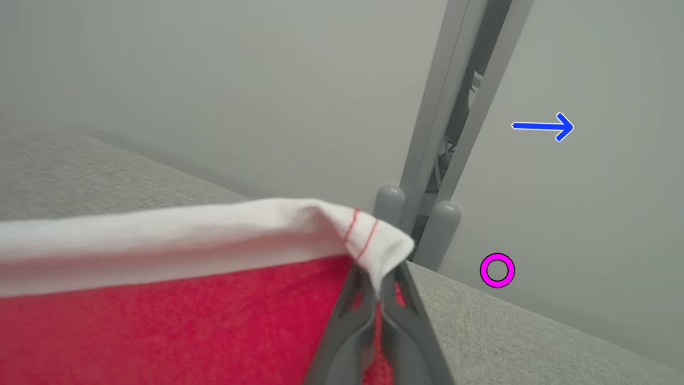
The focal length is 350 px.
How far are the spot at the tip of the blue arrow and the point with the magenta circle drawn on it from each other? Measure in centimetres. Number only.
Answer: 17.5
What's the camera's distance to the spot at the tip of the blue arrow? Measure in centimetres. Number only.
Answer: 31.4
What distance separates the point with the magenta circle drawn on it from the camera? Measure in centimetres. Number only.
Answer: 39.4
